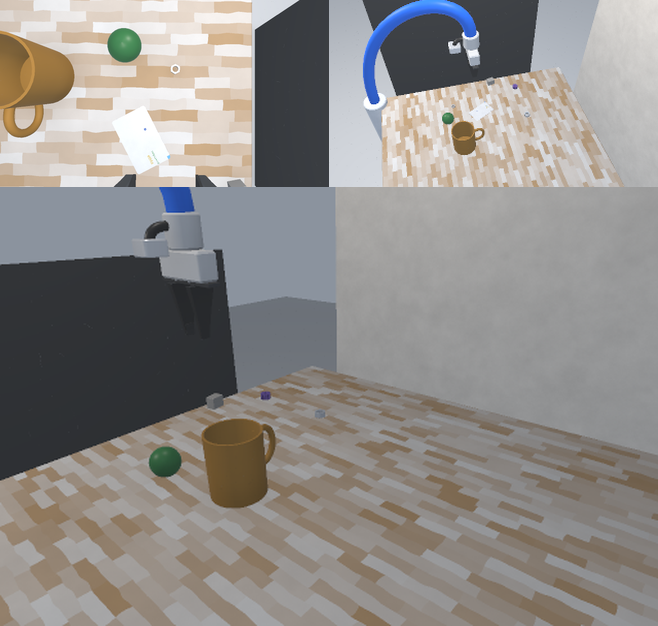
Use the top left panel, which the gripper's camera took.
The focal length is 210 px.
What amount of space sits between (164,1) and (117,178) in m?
0.269

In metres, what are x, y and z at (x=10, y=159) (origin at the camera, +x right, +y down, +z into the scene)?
(-0.225, 0.096, 0.302)

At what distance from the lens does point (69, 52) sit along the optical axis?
0.987 ft

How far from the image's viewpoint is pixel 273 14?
106.6 cm

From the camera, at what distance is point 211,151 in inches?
12.02

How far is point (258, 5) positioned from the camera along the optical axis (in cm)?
106.5

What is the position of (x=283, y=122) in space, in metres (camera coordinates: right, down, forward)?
(0.469, 0.115, 0.819)

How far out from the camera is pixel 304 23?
2.279 feet

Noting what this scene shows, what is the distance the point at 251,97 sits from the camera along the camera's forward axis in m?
0.306

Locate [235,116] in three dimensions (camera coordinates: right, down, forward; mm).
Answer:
(105, 33, 305)

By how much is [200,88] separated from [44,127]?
0.237 meters

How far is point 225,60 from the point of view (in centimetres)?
30.4

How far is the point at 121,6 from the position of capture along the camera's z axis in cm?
30.1

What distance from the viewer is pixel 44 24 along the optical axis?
0.984 ft
